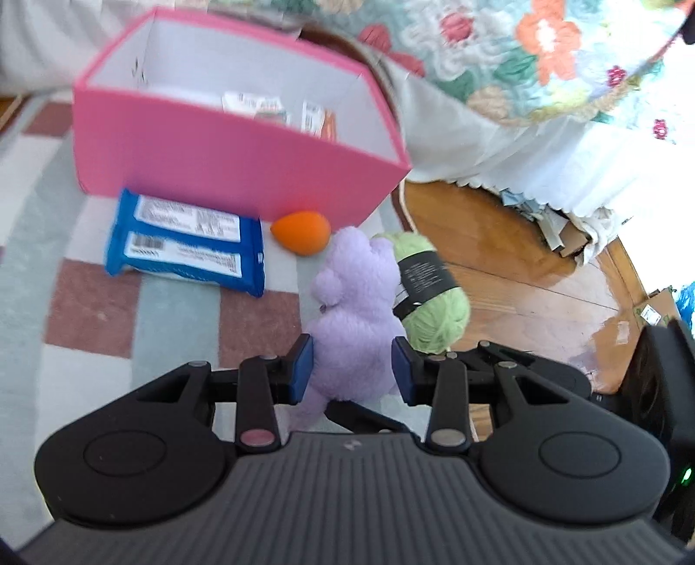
Depth reading at the spot at pixel [172, 509]?
(a) 1.4 in
(b) 2.6 in
=> a
Camera-to-spot at pixel [462, 272] range?
(a) 2.6 in
(b) 4.9 in
(c) 9.2 in
(d) 17.6 in
=> d
quick q: the spot at pixel [550, 224] under 10 in from the cam?
(a) No
(b) Yes
=> a
The spot at pixel [305, 201] or the spot at pixel [166, 391], farther from camera?
(a) the spot at pixel [166, 391]
(b) the spot at pixel [305, 201]
=> b
Say the depth of the spot at pixel [598, 376].
(a) 11.6 in
(b) 23.1 in
=> b
